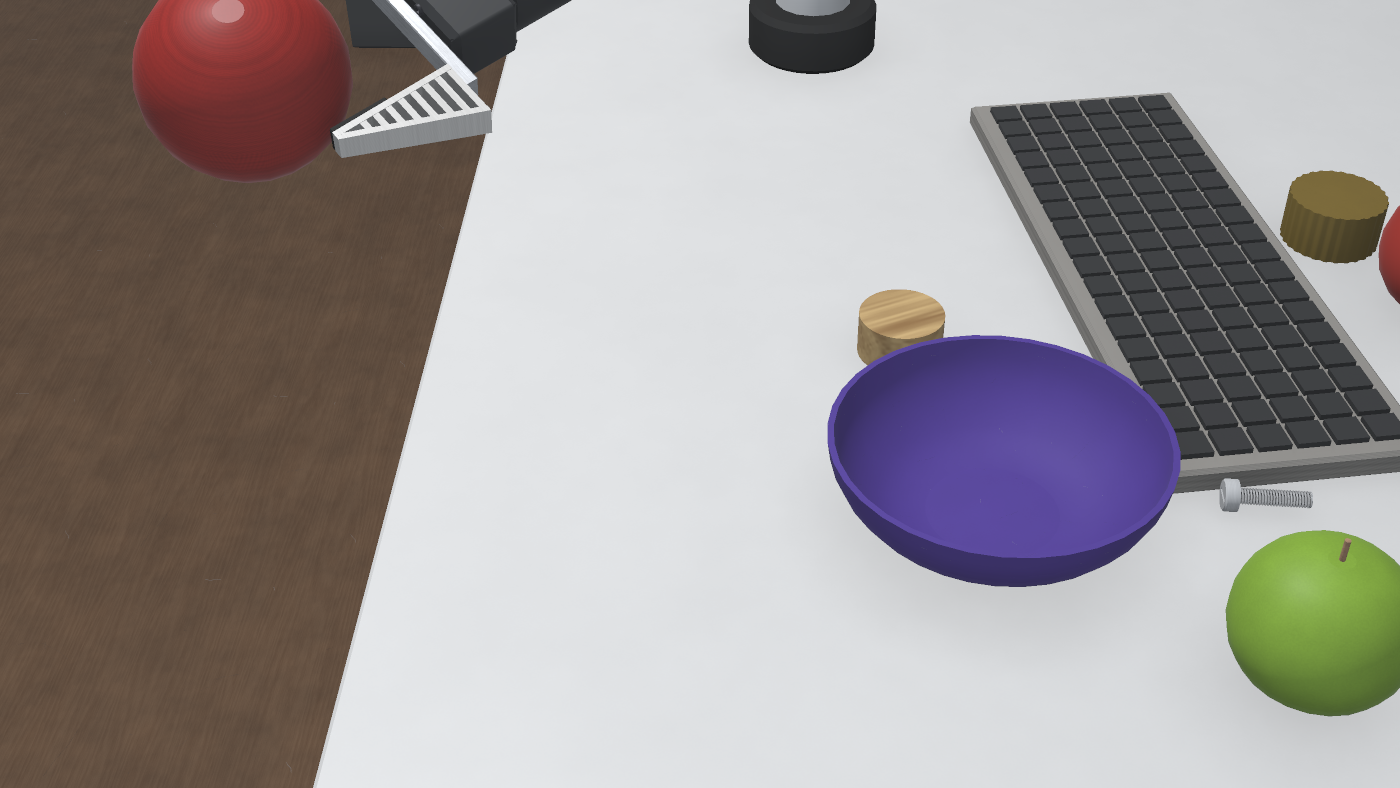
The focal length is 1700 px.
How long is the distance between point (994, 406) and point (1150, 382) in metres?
0.083

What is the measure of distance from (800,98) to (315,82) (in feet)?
1.670

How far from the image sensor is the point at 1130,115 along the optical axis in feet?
3.431

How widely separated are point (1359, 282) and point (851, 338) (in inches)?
11.24

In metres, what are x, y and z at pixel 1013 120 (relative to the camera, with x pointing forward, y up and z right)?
(1.045, 0.168, 0.193)

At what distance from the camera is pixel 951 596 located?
743 millimetres

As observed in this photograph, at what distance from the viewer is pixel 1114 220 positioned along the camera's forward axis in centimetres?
95.1

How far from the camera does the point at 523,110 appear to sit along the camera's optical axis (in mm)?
1094

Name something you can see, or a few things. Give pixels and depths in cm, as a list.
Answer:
- keyboard (1189, 292): 89.5 cm
- cylinder (897, 322): 86.5 cm

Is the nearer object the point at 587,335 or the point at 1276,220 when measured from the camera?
the point at 587,335

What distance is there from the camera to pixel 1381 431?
80.2 cm

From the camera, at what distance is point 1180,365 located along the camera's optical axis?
0.845m

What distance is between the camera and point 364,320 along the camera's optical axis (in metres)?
2.075

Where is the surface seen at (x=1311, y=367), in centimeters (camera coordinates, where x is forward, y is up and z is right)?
(84.4, 1.3, 30.4)

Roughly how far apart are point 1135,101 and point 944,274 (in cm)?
21.5

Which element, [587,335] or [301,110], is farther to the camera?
[587,335]

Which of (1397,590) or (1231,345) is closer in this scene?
(1397,590)

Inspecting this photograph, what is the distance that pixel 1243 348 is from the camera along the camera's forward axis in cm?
85.6
